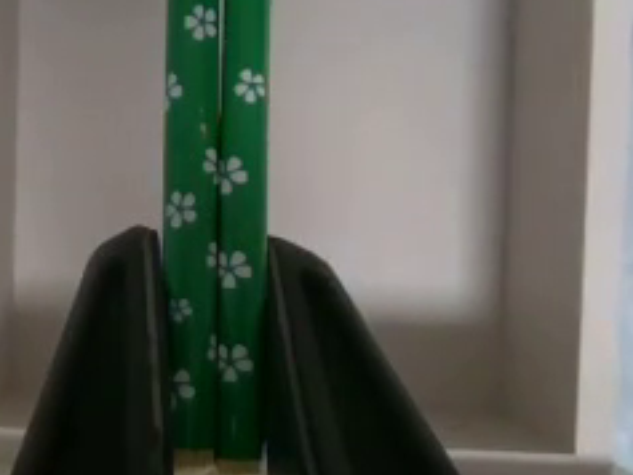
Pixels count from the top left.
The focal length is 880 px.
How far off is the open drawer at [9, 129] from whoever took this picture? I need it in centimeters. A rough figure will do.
56 cm.

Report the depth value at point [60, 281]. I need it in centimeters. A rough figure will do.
58 cm.

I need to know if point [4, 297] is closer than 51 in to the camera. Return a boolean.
True

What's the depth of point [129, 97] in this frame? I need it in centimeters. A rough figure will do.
59 cm.

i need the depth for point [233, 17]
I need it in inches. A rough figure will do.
5 in.

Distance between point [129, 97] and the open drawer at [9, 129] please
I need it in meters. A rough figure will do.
0.08 m.

